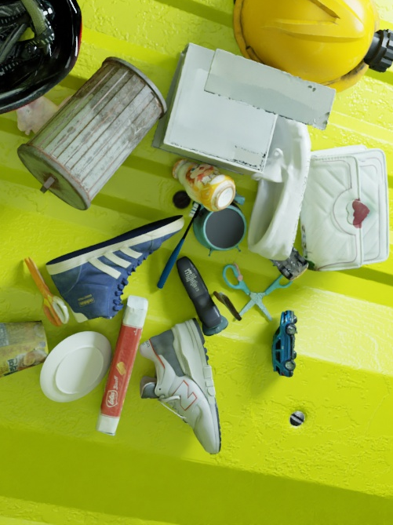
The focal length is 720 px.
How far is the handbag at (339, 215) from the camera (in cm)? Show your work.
Edges: (342, 146), (342, 270)
Real size across the view ≈ 20.8 cm
Apparent size = 270 − 146 = 124 px
Depth = focal length × real size / apparent size = 720 × 20.8 / 124 = 120.8 cm
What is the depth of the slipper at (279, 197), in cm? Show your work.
Edges: (293, 120), (264, 257)
Real size across the view ≈ 22.6 cm
Apparent size = √((293 − 264)² + (257 − 120)²) = 140 px
Depth = focal length × real size / apparent size = 720 × 22.6 / 140 = 116.2 cm
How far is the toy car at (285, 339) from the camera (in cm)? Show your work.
Edges: (285, 310), (284, 376)
Real size across the view ≈ 11.5 cm
Apparent size = √((285 − 284)² + (376 − 310)²) = 66 px
Depth = focal length × real size / apparent size = 720 × 11.5 / 66 = 125.5 cm
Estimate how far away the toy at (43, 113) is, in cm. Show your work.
Edges: (17, 126), (70, 97)
Real size across the view ≈ 9.3 cm
Apparent size = √((70 − 17)² + (126 − 97)²) = 60 px
Depth = focal length × real size / apparent size = 720 × 9.3 / 60 = 111.6 cm
